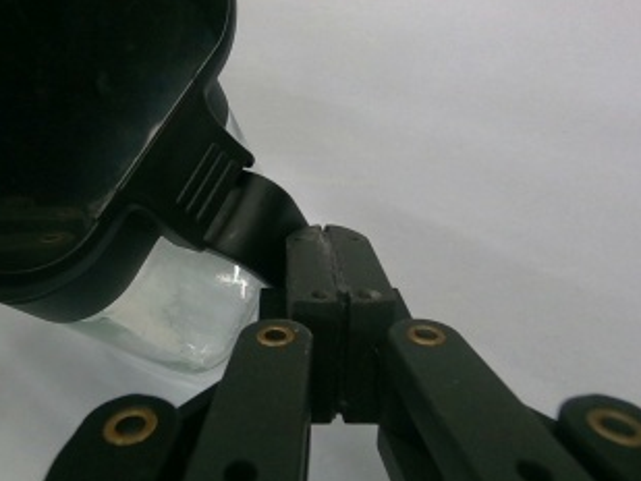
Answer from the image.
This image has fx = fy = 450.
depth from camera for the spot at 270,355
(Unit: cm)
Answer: 6.6 centimeters
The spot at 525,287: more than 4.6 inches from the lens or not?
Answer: yep
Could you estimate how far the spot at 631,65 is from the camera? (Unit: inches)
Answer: 6.9 inches
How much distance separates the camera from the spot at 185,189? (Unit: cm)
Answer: 8.1 centimeters
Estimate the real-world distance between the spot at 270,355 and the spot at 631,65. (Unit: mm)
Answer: 185 millimeters
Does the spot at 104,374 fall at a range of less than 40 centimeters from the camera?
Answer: yep
